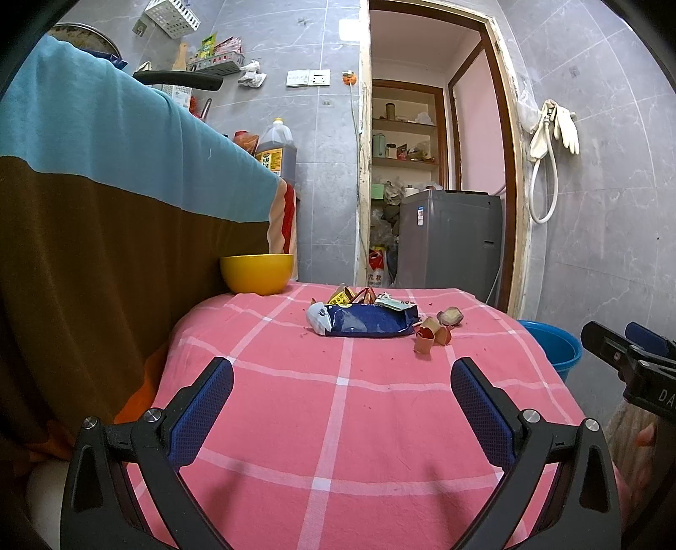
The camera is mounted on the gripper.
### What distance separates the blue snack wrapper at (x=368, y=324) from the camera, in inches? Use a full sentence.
The camera sees the blue snack wrapper at (x=368, y=324) at a depth of 10.9 in.

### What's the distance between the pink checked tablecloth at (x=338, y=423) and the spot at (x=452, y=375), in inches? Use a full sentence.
Measured point to point, the pink checked tablecloth at (x=338, y=423) and the spot at (x=452, y=375) are 3.5 in apart.

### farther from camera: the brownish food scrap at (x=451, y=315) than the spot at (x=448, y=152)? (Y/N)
N.

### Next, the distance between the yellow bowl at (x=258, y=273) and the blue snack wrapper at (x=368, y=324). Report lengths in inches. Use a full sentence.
Between the yellow bowl at (x=258, y=273) and the blue snack wrapper at (x=368, y=324), the distance is 8.1 in.

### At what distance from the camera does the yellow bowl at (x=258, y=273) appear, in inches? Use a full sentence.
The yellow bowl at (x=258, y=273) is at a depth of 15.5 in.

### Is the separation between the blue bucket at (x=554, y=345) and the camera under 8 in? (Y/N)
N.

